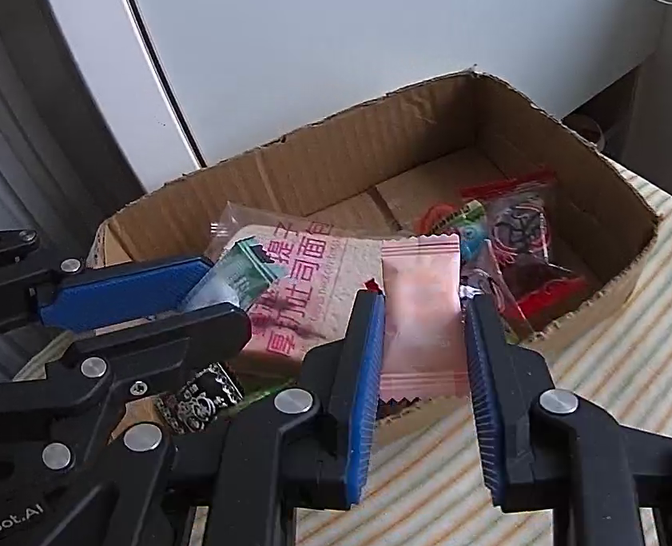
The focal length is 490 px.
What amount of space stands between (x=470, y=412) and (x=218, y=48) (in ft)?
0.781

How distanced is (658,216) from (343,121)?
0.594 feet

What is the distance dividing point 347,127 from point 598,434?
24.5 centimetres

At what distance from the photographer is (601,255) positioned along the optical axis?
0.767 feet

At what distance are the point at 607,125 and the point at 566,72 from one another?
0.889 feet

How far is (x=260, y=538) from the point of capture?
0.058 metres

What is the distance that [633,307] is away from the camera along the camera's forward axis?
229 mm

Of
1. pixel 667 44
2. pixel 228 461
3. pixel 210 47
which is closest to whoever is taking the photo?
pixel 228 461

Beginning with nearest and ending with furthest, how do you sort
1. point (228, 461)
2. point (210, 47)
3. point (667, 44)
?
point (228, 461), point (210, 47), point (667, 44)

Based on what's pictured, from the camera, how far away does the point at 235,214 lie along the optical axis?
10.30 inches

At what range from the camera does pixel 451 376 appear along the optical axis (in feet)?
0.383

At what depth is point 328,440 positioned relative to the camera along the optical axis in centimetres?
8.0

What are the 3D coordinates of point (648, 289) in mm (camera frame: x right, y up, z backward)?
(168, -15, -231)

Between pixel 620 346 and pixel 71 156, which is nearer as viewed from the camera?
pixel 620 346

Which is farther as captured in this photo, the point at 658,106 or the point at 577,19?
the point at 658,106

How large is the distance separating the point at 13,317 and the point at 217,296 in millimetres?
72

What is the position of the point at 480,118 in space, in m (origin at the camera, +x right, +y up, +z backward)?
(0.093, 0.100, -0.299)

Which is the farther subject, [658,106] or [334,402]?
[658,106]

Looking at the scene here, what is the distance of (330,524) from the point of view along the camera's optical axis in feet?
0.674

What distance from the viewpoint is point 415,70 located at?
1.145 ft

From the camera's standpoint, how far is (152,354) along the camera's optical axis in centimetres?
12.3

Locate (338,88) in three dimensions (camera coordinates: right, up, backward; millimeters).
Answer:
(0, 126, -324)

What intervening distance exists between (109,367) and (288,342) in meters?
0.115
